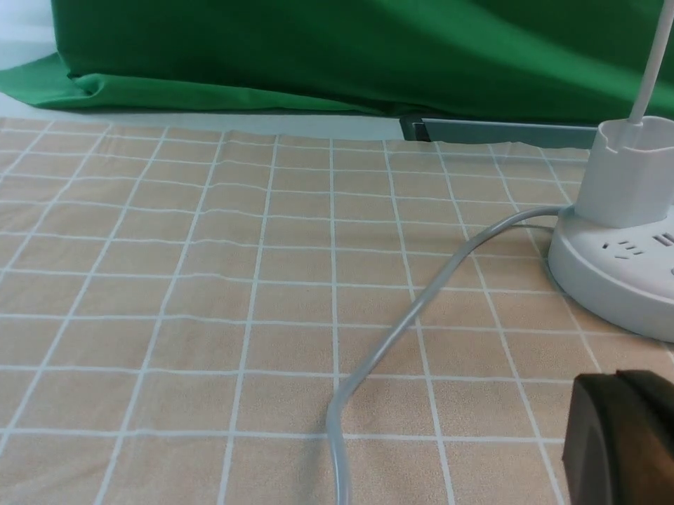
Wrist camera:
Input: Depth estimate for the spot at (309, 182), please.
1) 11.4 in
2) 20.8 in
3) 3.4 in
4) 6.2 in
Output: 2
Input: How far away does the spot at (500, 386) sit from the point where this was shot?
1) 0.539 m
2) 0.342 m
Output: 2
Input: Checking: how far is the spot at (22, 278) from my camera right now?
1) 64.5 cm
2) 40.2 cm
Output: 2
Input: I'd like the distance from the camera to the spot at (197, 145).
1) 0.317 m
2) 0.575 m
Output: 2
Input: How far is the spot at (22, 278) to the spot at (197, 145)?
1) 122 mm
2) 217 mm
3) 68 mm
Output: 2
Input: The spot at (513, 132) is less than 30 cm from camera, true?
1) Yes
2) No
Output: 2
